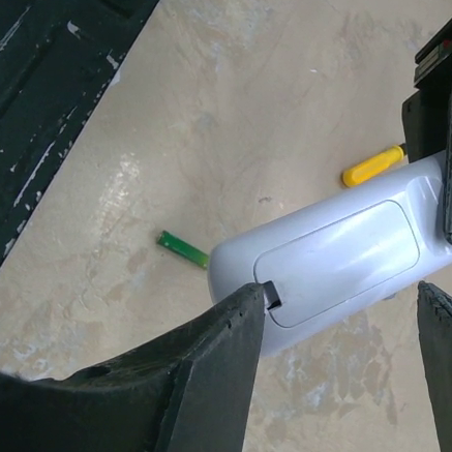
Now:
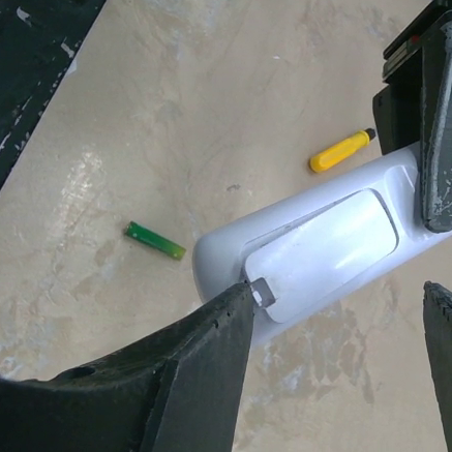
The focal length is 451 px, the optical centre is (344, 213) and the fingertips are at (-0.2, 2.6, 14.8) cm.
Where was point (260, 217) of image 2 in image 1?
[279, 225]
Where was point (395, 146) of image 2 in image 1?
[421, 154]
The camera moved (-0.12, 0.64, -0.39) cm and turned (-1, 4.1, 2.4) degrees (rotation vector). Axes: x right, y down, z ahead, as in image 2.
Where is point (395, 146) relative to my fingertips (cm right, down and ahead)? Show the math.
Match in image 1: (421, 154)
Lens distortion: small
Corrected for the turn = (421, 154) rotated by (1, -4.1, -2.4) degrees = (386, 144)
Shift in x = 386 - 395 = -9 px, too small to triangulate
Estimated depth ~ 21.3 cm
Right of the camera = (x - centre x) * depth / focal length = (395 - 344) * 21.3 / 451 = 2.4 cm
Down from the camera = (y - centre y) * depth / focal length = (146 - 213) * 21.3 / 451 = -3.2 cm
From the fingertips = (right, down, depth) - fingertips = (2.4, -3.2, 21.3) - (-0.2, 2.6, 14.8) = (2.6, -5.8, 6.5) cm
Between the fingers? no
